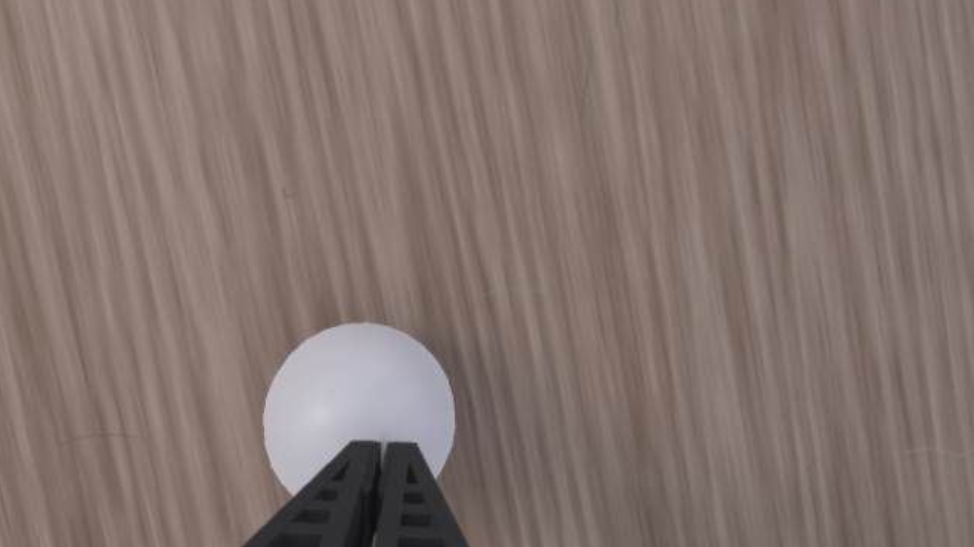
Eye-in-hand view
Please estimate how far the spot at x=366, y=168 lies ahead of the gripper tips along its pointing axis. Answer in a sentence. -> Moving straight along its axis, the tool tip reaches the level of the spot at x=366, y=168 after 4.3 cm.
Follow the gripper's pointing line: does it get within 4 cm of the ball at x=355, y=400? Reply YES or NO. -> YES
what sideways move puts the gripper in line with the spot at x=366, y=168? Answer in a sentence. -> With respect to the gripper tips, the lateral displacement of the spot at x=366, y=168 is 0.7 cm to the left.
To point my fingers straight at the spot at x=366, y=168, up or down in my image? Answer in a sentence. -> Judging by the wrist camera, the tool tip reaches alignment with the spot at x=366, y=168 by moving up.
